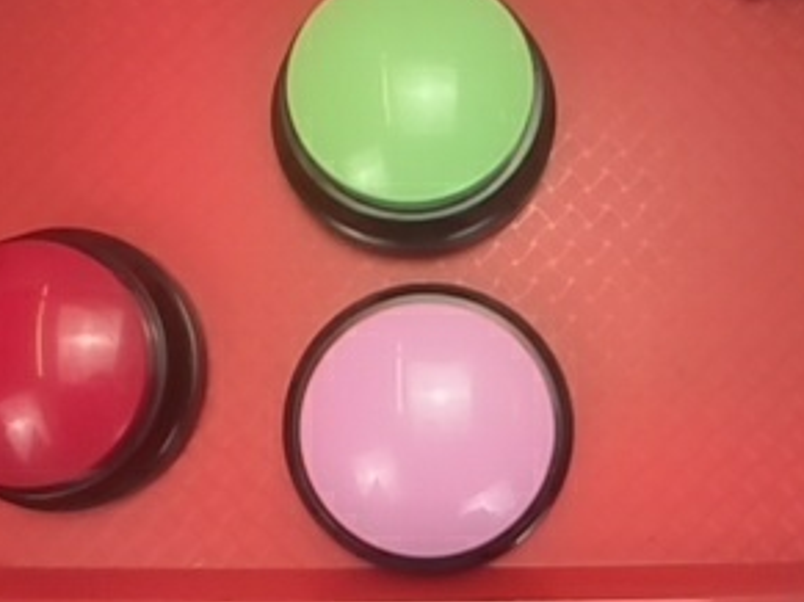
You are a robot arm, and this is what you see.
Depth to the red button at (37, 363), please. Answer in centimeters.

24.6 cm

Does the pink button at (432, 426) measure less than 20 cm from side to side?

yes

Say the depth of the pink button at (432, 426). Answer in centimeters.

25.0 cm

